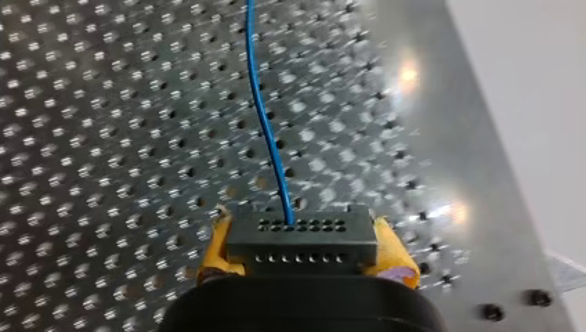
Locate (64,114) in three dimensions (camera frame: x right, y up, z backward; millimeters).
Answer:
(-148, 41, -268)

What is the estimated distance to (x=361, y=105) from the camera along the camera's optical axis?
0.262 m

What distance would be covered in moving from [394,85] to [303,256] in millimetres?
177

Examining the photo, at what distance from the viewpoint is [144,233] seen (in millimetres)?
259

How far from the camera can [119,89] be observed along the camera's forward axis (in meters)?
0.268

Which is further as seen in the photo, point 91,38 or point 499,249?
point 91,38

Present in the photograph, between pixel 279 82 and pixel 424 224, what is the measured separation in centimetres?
12.7

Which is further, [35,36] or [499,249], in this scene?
[35,36]

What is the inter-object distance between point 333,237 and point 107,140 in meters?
0.201

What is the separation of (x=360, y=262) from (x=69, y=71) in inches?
9.54

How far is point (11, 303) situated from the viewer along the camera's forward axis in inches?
10.18

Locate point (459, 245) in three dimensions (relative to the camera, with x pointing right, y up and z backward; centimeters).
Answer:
(9.9, -4.1, -25.2)

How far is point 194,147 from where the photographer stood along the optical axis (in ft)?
0.864

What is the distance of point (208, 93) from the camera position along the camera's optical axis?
0.266m

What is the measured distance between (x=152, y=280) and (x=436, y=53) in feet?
0.743

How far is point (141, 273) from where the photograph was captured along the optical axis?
257mm

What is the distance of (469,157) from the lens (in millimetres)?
257

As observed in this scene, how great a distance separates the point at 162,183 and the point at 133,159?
0.078ft

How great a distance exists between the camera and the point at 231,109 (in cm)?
26.5

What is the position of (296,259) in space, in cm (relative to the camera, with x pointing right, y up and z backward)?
(0.0, -2.3, -11.8)
